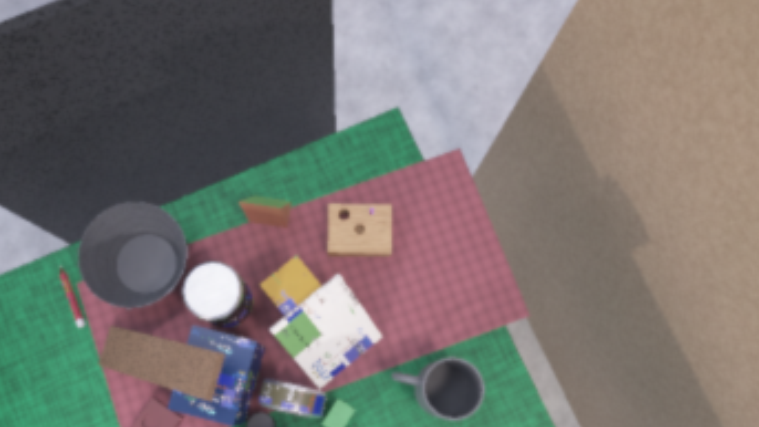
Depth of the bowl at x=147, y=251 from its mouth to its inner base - 0.063m
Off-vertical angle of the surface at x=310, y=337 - 46 degrees
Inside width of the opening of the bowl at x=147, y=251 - 0.141m
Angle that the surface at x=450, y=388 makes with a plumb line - 90 degrees
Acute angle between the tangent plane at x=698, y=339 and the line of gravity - 0 degrees
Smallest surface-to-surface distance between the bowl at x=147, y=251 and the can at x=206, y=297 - 0.018m
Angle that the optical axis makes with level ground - 74 degrees
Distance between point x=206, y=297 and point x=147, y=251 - 0.173m
